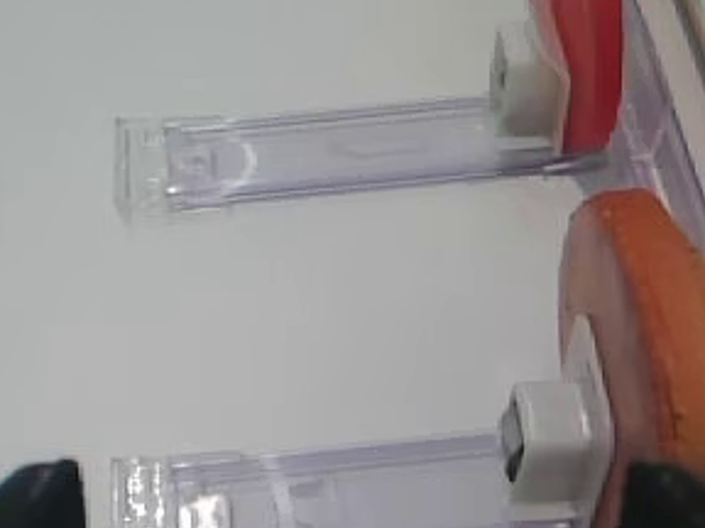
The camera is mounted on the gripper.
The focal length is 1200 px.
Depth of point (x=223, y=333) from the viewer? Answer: approx. 36.3 centimeters
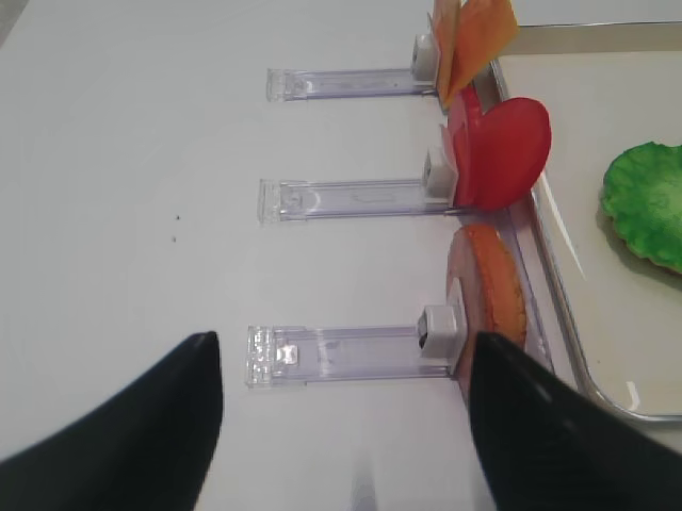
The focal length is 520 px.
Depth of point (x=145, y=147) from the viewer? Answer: approx. 44.2 centimeters
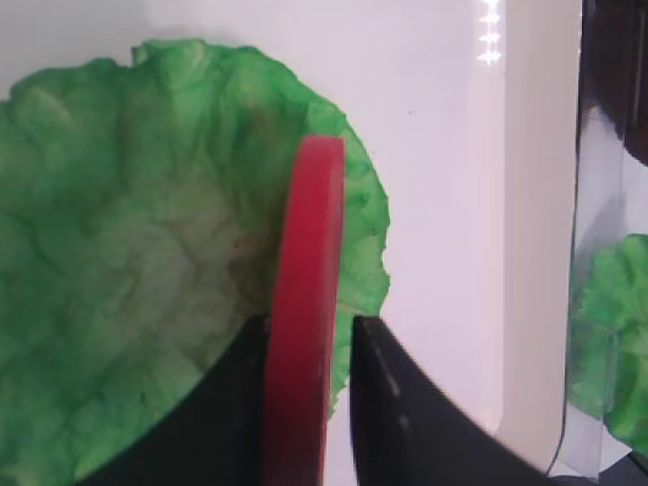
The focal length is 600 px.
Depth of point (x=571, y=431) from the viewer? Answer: approx. 28.2 centimeters
